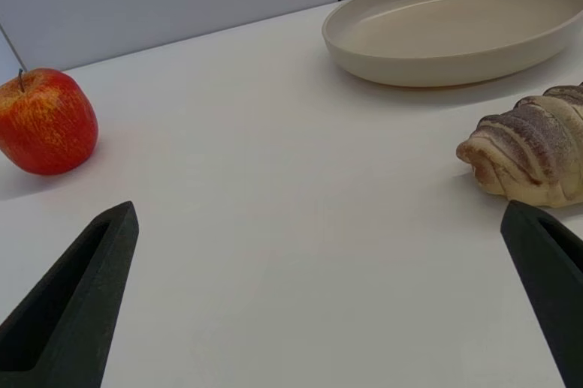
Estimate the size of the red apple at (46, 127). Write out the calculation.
True size ~ 8.1 cm
Edge pixels: (11, 80), (76, 166)
Size in pixels = sqrt((76 - 11)**2 + (166 - 80)**2) = 108 px
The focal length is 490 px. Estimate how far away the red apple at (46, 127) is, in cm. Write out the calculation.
Depth = focal length * true size / size in pixels = 490 * 8.1 / 108 = 36.8 cm
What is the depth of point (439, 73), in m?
0.344
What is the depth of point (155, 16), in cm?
59.2
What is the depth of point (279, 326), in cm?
22.9
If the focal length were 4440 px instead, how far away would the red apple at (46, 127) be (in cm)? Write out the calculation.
Depth = focal length * true size / size in pixels = 4440 * 8.1 / 108 = 333.0 cm
